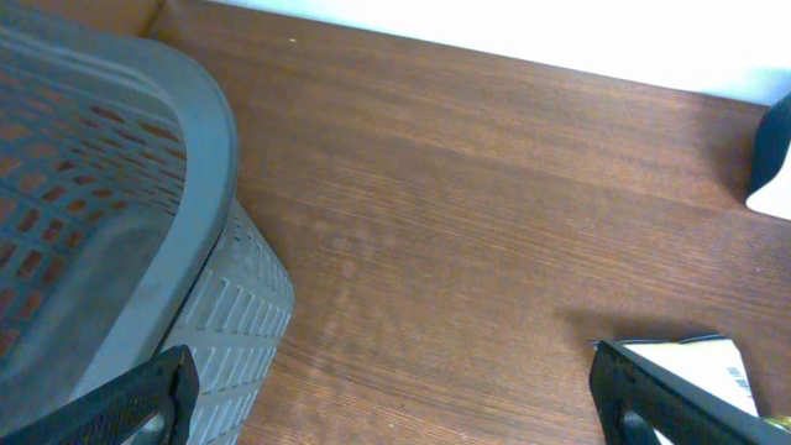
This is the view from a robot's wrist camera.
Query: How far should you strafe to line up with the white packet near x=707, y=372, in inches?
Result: 10.9 inches right
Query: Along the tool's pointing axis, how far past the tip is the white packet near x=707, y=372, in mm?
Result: 189 millimetres
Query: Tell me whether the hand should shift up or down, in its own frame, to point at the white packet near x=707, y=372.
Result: down
